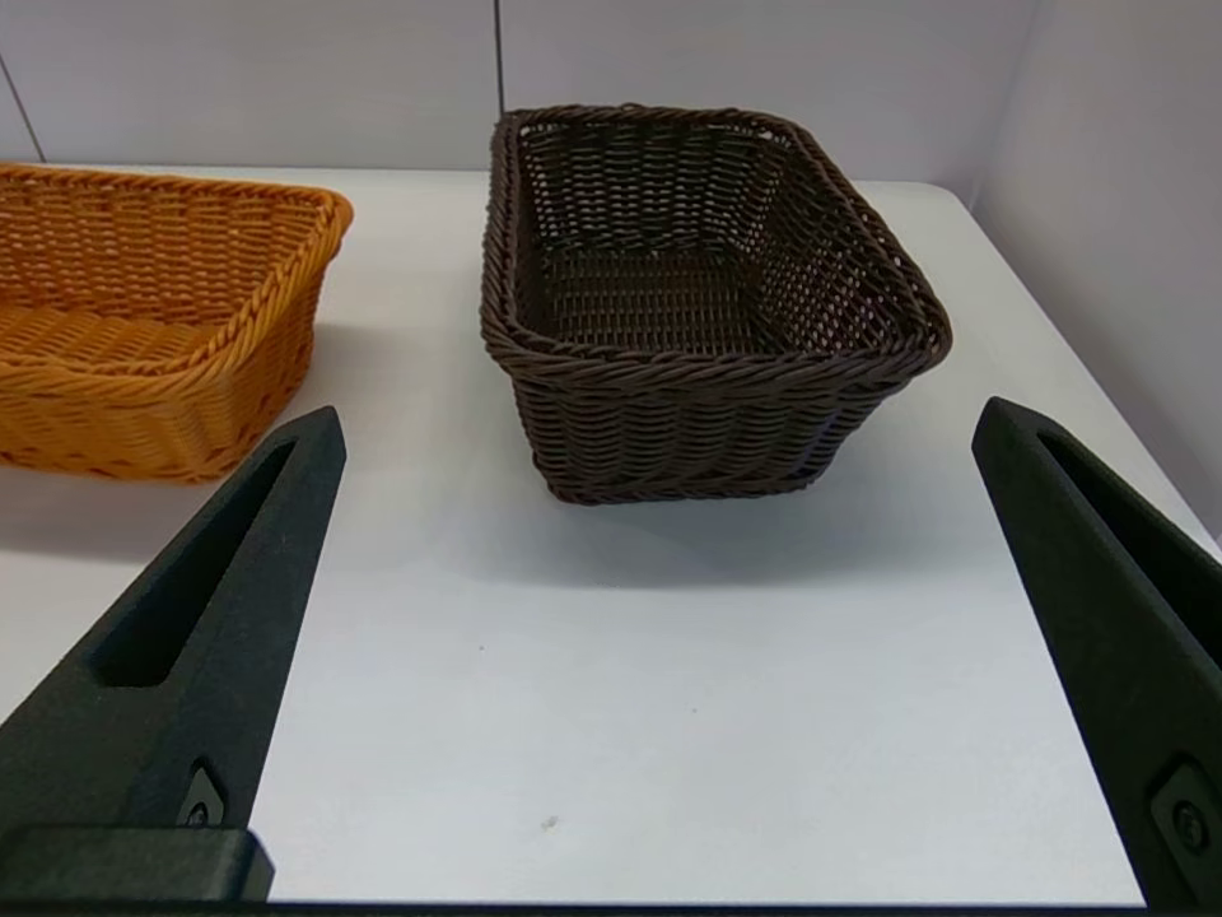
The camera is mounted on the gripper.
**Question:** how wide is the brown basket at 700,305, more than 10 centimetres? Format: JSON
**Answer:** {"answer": true}

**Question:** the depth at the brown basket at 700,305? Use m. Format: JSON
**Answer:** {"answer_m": 0.529}

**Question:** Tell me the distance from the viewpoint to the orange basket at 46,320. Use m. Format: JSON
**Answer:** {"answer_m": 0.504}

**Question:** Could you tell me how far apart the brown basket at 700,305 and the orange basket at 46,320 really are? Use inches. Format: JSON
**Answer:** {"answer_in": 16.1}

